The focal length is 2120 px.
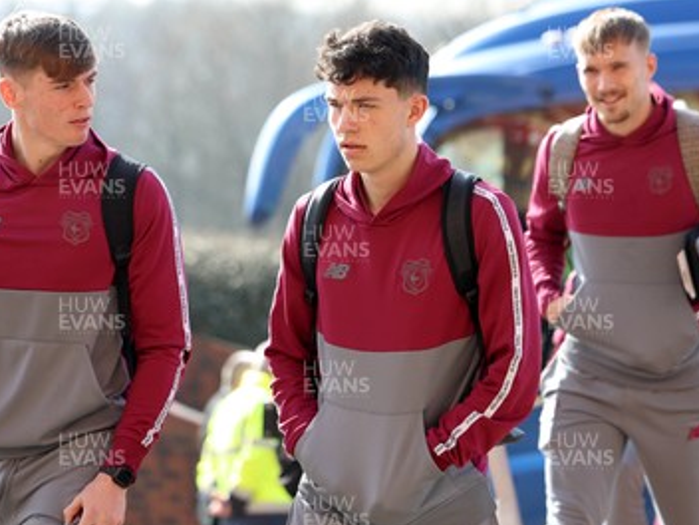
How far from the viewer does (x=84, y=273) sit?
4.55 m

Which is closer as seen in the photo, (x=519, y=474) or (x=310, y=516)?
(x=310, y=516)

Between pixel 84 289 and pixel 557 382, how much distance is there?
212 centimetres

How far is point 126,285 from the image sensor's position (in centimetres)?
458

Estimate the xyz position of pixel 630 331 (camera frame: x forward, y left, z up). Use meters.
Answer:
(6.11, -0.81, -0.20)

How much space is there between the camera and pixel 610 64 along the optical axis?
6130mm

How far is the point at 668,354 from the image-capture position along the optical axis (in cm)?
609

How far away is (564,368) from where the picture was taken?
627 centimetres

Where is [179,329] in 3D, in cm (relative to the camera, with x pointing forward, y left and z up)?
(461, 37, -14)

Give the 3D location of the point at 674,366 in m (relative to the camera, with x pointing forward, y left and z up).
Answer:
(6.14, -0.94, -0.30)

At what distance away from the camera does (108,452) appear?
179 inches

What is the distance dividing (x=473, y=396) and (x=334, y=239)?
456 mm

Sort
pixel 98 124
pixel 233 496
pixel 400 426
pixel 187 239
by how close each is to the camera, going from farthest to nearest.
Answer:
1. pixel 98 124
2. pixel 187 239
3. pixel 233 496
4. pixel 400 426

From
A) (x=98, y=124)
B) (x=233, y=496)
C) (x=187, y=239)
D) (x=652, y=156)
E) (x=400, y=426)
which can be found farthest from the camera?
(x=98, y=124)

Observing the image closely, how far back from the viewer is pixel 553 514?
6146mm

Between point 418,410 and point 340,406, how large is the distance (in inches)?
6.5

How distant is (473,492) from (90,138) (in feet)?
3.76

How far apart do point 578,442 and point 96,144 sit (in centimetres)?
208

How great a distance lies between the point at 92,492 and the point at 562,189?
226 centimetres

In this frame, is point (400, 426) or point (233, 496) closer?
point (400, 426)

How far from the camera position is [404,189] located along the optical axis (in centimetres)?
441

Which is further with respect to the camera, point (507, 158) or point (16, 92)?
point (507, 158)

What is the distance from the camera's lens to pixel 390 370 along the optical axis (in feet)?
14.4
